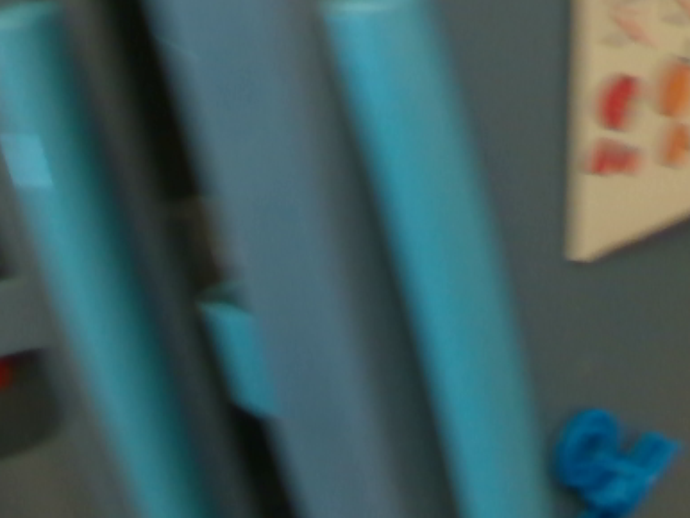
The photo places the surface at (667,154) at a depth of 28.5 cm.
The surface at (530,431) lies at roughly 23.8 cm from the camera.
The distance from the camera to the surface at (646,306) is 30.5 cm.
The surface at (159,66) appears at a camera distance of 27.4 cm.
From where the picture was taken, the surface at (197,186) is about 29.0 cm away.
